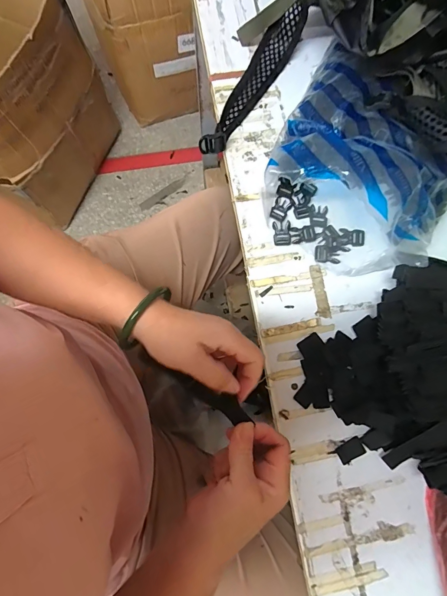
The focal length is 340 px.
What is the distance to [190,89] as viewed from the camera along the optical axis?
3.777ft

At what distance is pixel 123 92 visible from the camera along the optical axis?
3.800 ft

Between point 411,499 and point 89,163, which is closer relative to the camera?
point 411,499

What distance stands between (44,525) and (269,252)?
346 millimetres

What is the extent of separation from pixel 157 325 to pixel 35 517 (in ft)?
0.50

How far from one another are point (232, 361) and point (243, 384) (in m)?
0.04

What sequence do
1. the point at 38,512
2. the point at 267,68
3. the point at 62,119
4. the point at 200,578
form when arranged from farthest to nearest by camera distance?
1. the point at 62,119
2. the point at 267,68
3. the point at 200,578
4. the point at 38,512

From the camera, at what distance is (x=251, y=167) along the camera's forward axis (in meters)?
0.46

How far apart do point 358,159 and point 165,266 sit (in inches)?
12.02

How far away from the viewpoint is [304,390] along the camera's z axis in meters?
0.40

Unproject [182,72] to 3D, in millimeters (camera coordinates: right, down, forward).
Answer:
(-130, -709, 1077)

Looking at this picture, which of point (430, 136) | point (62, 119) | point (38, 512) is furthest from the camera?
point (62, 119)

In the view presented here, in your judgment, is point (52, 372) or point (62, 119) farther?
point (62, 119)

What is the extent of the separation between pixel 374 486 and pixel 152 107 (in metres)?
1.27

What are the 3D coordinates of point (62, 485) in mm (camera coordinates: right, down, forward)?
(-109, 128, 233)

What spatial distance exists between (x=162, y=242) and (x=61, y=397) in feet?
1.06

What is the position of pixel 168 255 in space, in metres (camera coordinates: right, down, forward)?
(-0.086, -0.066, 0.530)

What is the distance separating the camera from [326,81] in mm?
433

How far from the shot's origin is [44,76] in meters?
0.81

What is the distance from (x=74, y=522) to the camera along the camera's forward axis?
0.23 meters

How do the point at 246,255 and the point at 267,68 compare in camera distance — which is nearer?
the point at 246,255

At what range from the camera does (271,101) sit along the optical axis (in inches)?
18.91

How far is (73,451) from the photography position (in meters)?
0.25
